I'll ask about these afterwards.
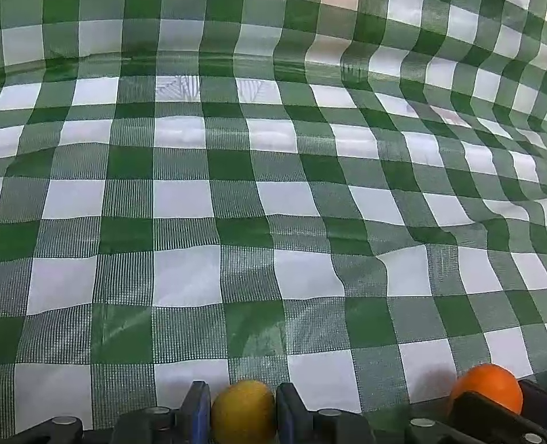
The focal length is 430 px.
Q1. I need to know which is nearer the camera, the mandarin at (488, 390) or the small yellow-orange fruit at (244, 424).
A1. the small yellow-orange fruit

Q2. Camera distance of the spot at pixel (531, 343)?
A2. 226 millimetres

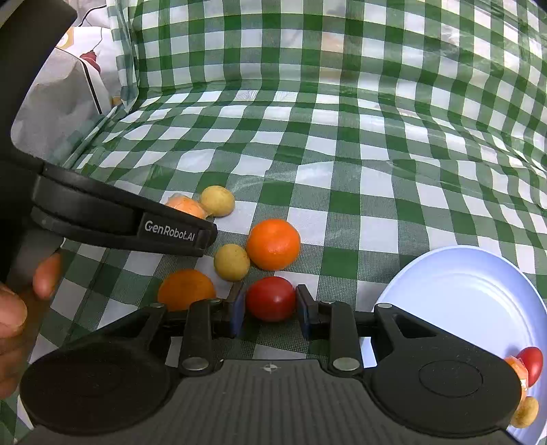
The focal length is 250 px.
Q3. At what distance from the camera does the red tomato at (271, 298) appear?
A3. 129 millimetres

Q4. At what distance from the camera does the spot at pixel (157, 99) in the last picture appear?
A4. 379 millimetres

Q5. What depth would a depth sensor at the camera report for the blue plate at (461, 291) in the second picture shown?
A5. 154 millimetres

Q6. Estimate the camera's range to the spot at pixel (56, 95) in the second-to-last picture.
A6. 280 millimetres

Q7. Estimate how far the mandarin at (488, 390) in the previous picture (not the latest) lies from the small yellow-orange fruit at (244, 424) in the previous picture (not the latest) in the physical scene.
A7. 113 millimetres

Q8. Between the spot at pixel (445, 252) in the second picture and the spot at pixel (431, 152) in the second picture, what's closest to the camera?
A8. the spot at pixel (445, 252) in the second picture

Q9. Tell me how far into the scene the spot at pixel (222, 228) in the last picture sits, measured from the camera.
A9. 209 millimetres

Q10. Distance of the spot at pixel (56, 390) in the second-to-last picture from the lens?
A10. 147 millimetres

